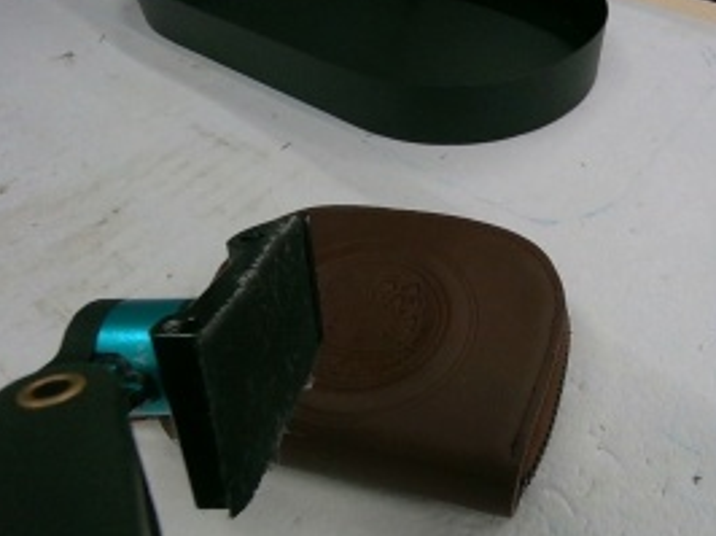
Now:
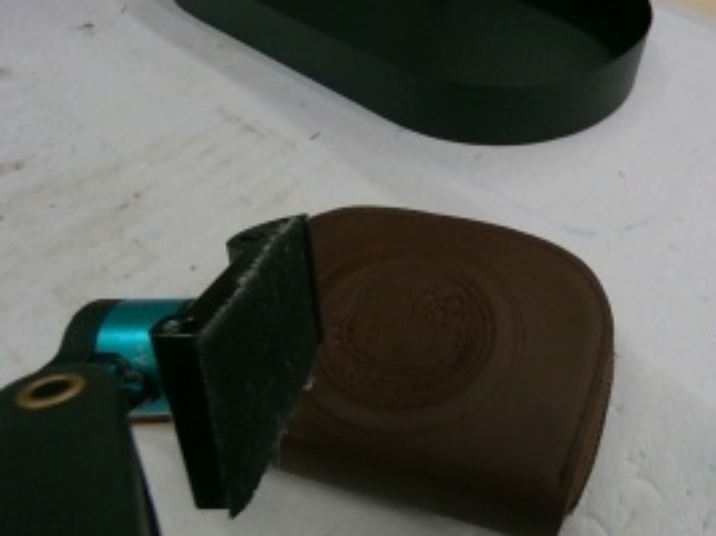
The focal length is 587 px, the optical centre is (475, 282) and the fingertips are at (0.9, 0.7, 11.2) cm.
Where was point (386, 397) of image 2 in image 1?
[343, 380]
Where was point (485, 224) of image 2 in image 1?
[446, 217]
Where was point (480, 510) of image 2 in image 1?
[438, 484]
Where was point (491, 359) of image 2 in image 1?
[445, 341]
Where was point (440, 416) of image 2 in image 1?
[394, 396]
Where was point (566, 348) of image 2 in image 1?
[519, 328]
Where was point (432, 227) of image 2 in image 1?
[393, 222]
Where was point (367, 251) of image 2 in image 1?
[331, 247]
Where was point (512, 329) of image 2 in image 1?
[468, 313]
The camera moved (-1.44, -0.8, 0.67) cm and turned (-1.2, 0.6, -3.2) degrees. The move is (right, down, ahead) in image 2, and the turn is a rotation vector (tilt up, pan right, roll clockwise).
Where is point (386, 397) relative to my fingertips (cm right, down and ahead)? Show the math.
Match in image 1: (343, 380)
Lens distortion: small
Without the rotation = (343, 380) rotated by (1.2, -0.6, 3.2) degrees = (332, 360)
Parallax in x = 332 - 386 = -54 px
Pixels from centre = 332 - 475 = -143 px
Depth = (focal length · move right - pixels from centre · move ahead) / parallax = (587 · (-1.44) - (-143) · 0.67) / (-54) = (-845.28 - (-95.81)) / (-54) = -749.47 / (-54) = 13.9 cm
Right of the camera = (x - centre x) · depth / focal length = (386 - 475) · 13.9 / 587 = -2.1 cm
Down from the camera = (y - centre y) · depth / focal length = (397 - 282) · 13.9 / 587 = 2.7 cm
Offset = (right, down, depth) - fingertips = (-2.1, 2.7, 13.9) - (0.9, 0.7, 11.2) = (-3.0, 2.0, 2.7) cm
Between the fingers? no
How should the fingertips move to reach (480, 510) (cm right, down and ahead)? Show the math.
Match in image 1: (438, 484)
Lens distortion: small
Without the rotation = (438, 484) rotated by (1.2, -0.6, 3.2) degrees = (421, 468)
Parallax in x = 421 - 480 = -59 px
Pixels from centre = 421 - 475 = -54 px
Depth = (focal length · move right - pixels from centre · move ahead) / parallax = (587 · (-1.44) - (-54) · 0.67) / (-59) = (-845.28 - (-36.18)) / (-59) = -809.1 / (-59) = 13.7 cm
Right of the camera = (x - centre x) · depth / focal length = (480 - 475) · 13.7 / 587 = 0.1 cm
Down from the camera = (y - centre y) · depth / focal length = (510 - 282) · 13.7 / 587 = 5.3 cm
Offset = (right, down, depth) - fingertips = (0.1, 5.3, 13.7) - (0.9, 0.7, 11.2) = (-0.8, 4.6, 2.5) cm
Between the fingers? no
